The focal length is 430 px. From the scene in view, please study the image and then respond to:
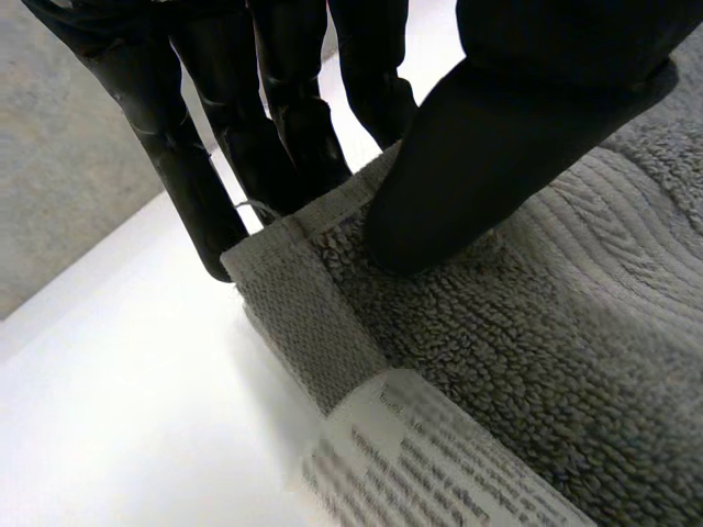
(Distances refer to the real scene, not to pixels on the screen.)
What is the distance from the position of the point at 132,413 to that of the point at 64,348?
16.9 cm

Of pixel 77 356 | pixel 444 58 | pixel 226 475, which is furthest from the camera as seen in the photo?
pixel 444 58

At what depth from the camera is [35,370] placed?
390mm

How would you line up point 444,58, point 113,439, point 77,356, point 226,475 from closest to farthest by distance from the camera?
1. point 226,475
2. point 113,439
3. point 77,356
4. point 444,58

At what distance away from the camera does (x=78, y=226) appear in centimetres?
54.9

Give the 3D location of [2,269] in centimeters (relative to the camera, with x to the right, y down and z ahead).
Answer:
(-42.8, 0.3, 52.2)

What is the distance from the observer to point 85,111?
0.516 metres

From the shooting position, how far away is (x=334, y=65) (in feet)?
2.032

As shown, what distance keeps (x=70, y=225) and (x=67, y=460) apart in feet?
1.203

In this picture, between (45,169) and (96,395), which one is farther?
(45,169)

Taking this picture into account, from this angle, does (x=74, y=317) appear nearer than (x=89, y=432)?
No

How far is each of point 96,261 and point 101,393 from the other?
257mm

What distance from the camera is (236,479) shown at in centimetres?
20.8

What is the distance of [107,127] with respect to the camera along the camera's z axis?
533mm

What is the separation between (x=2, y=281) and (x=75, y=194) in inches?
5.38

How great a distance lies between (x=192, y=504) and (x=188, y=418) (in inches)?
2.15

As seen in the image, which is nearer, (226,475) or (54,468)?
(226,475)

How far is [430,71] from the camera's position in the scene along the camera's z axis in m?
0.461

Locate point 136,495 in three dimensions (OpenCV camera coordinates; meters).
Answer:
(-0.115, 0.122, 0.228)

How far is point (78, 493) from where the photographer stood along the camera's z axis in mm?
249

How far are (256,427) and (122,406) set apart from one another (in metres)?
0.123

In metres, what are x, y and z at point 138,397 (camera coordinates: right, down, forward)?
(-0.144, 0.088, 0.289)

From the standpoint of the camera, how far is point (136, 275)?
0.436 meters
